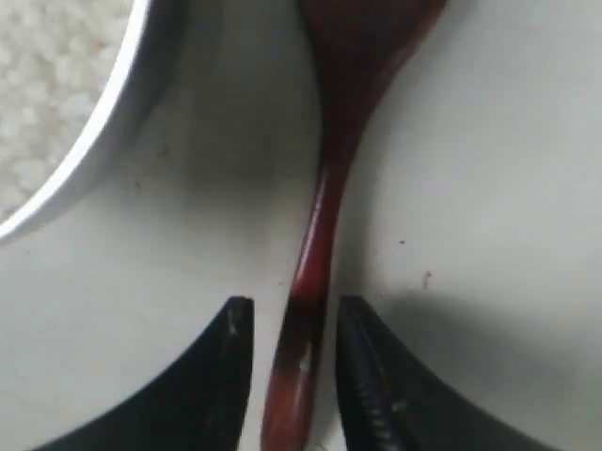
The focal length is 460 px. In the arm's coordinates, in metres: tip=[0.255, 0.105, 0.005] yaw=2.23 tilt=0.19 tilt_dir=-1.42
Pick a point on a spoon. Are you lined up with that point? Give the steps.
Spoon: at (362, 39)
Going straight down, the gripper lands at: (305, 305)
Offset right in the picture ≈ 0.012 m
Offset up in the picture ≈ 0.073 m
Picture right, in the arm's axes = (cos(yaw), sin(yaw)) = (cos(2.23), sin(2.23)) = (-0.612, 0.790)
Picture up, in the arm's axes = (-sin(yaw), cos(yaw)) = (-0.790, -0.612)
Move = offset right * picture right + offset up * picture up = 0.012 * (-0.612, 0.790) + 0.073 * (-0.790, -0.612) = (-0.065, -0.035) m
New position = tip + move = (0.255, 0.105) + (-0.065, -0.035) = (0.190, 0.070) m
Distance to move = sqrt((-0.065)^2 + (-0.035)^2) = 0.074 m
Lined up (within 0.02 m)? 0.074 >= 0.02, so no
